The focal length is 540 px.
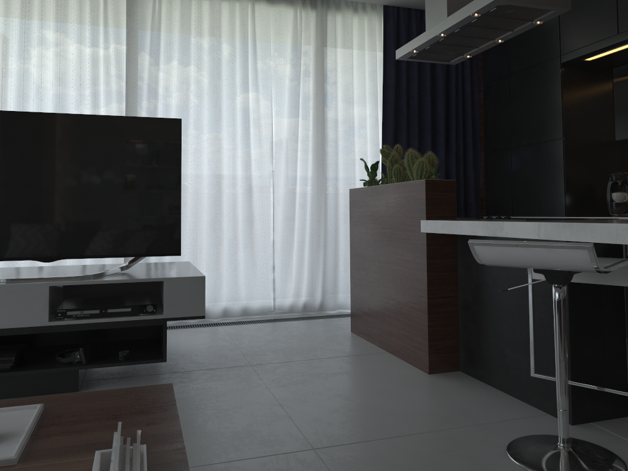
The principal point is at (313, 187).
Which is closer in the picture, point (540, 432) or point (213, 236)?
point (540, 432)

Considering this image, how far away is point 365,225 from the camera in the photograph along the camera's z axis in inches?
135

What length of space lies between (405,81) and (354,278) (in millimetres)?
1873

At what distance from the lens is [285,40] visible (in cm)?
438

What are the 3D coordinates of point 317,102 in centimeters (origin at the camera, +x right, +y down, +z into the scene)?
(3, -69, 443)

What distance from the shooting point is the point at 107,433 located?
1.13 meters

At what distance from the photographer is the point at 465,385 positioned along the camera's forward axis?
2.50 m

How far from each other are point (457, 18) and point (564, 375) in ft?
6.13

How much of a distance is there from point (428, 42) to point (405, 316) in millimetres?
1581

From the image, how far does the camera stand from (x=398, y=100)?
15.2 ft

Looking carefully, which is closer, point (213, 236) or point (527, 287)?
point (527, 287)

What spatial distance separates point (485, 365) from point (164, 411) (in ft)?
5.70

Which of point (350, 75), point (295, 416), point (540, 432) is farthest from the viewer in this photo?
point (350, 75)

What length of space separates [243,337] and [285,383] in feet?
3.33

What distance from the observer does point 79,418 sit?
1214 millimetres

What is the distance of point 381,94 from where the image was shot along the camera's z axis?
4610 mm

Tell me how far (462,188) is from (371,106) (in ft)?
3.54

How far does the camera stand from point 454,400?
2.30m

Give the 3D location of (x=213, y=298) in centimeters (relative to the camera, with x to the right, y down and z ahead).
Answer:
(-76, 84, 408)

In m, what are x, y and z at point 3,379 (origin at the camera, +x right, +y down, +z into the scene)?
(-1.35, 0.83, 2.35)

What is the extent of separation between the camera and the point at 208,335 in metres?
3.57

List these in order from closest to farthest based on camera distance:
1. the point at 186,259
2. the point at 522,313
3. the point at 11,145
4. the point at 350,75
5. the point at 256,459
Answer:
the point at 256,459
the point at 522,313
the point at 11,145
the point at 186,259
the point at 350,75

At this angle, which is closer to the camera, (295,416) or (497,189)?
(295,416)
